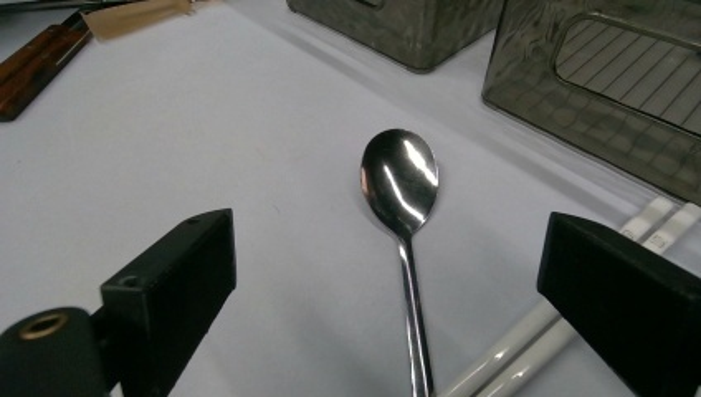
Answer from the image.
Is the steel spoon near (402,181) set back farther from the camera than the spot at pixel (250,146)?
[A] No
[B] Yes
[A]

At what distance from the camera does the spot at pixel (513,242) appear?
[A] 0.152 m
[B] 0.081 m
[A]

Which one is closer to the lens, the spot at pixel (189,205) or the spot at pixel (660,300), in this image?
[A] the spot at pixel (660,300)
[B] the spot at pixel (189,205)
[A]

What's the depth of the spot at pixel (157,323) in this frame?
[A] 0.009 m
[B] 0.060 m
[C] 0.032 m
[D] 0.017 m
[B]

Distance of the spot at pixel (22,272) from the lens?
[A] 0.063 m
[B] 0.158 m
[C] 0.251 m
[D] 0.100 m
[B]

